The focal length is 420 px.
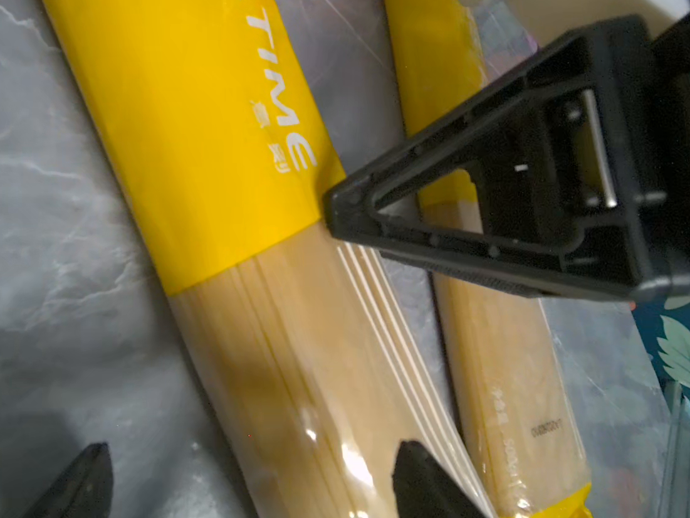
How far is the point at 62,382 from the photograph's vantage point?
0.092m

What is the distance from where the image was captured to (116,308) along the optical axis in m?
0.105

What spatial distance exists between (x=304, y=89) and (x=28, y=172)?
8.8cm

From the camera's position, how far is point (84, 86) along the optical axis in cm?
10.1

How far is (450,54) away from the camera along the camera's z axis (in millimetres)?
247

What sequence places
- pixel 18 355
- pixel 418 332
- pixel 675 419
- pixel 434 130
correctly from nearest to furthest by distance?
pixel 18 355 < pixel 434 130 < pixel 418 332 < pixel 675 419

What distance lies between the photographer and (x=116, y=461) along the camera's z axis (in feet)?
0.324

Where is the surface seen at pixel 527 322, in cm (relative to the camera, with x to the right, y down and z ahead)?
(8.5, 2.8, 23.2)

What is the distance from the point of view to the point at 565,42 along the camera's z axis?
11.7 centimetres

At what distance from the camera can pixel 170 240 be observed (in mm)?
107

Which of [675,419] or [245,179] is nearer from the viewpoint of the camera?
[245,179]

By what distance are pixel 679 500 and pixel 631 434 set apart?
3.53 inches

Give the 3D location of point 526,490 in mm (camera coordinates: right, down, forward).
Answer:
(73, 90, 205)

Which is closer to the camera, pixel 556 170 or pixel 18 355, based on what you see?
pixel 18 355

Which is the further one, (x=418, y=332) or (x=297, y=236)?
(x=418, y=332)

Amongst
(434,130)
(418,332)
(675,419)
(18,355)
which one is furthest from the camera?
(675,419)

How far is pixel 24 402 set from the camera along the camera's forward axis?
0.279 feet

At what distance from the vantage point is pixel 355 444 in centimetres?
12.0

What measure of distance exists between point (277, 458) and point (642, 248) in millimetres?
100

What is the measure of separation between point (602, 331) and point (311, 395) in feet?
1.238

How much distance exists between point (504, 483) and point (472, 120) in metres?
0.148

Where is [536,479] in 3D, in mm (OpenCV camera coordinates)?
(79, 88, 209)
